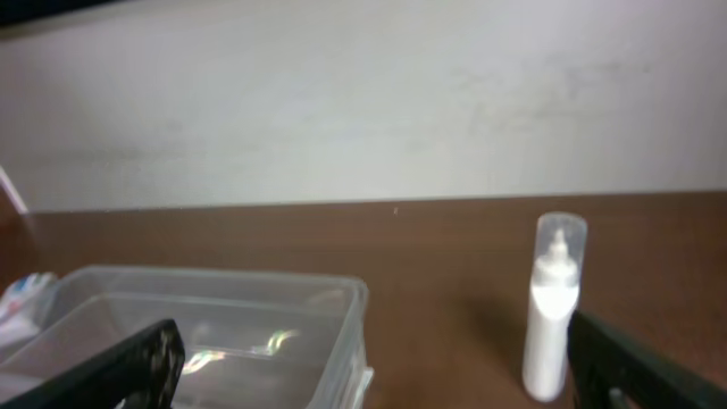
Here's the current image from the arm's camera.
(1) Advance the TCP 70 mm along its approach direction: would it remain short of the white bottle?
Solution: yes
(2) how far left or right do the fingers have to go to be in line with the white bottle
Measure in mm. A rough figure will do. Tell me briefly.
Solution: Approximately 135 mm right.
